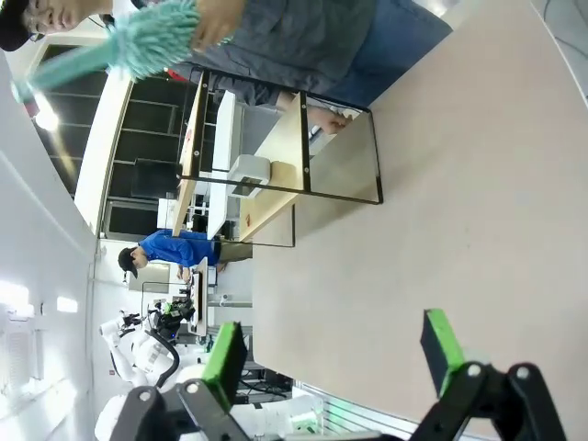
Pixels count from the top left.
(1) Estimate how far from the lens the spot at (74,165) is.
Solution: 4.99 m.
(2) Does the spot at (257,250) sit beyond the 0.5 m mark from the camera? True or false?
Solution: True.
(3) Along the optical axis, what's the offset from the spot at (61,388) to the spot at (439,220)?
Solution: -2.71 m.
